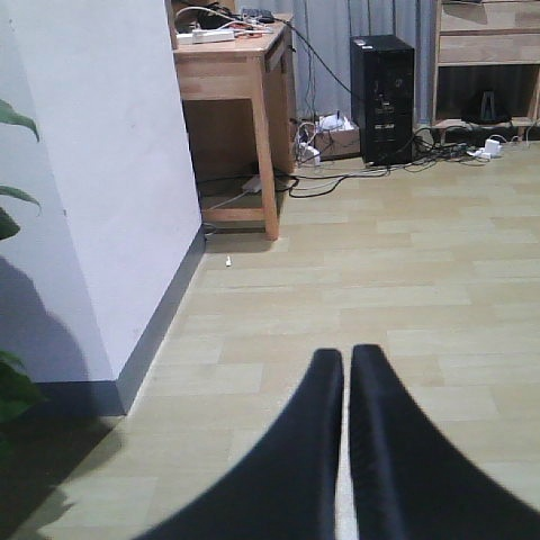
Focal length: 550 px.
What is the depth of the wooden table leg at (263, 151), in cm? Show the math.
Actual span ≈ 70.1 cm
Opposite edges: (255, 58), (272, 239)
Span in the image = √((272 - 255)² + (239 - 58)²) = 182 px
Depth = focal length × actual span / span in the image = 550 × 70.1 / 182 = 211.8 cm
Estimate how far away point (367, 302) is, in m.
1.837
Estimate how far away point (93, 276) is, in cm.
127.4
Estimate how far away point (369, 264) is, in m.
2.058
